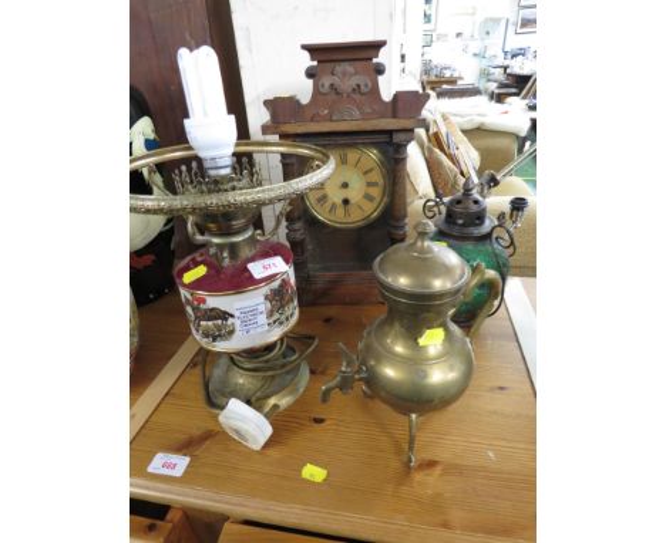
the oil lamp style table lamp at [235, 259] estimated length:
20.0 inches
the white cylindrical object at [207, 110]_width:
1.9 inches
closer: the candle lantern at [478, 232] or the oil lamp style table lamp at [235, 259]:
The oil lamp style table lamp
